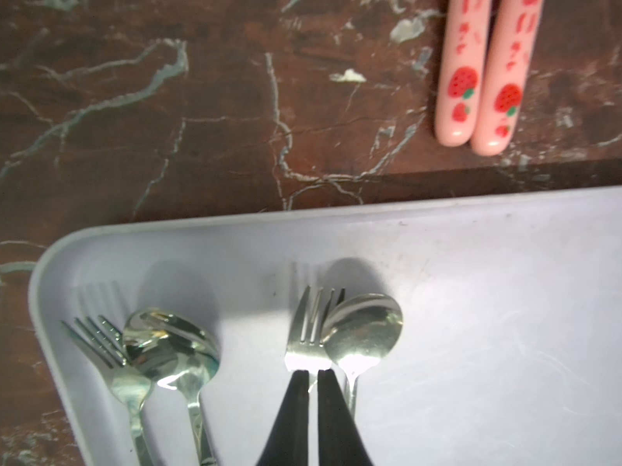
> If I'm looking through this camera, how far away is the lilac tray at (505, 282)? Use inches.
Approximately 5.0 inches.
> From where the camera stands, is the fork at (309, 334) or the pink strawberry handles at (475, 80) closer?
That's the pink strawberry handles.
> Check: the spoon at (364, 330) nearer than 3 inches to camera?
No
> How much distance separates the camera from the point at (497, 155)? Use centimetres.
Looks like 11.5 centimetres.
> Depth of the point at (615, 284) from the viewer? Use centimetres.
The camera is 13.1 centimetres from the point at (615, 284).
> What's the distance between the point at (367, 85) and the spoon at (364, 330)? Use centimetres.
Best guess: 9.5 centimetres.
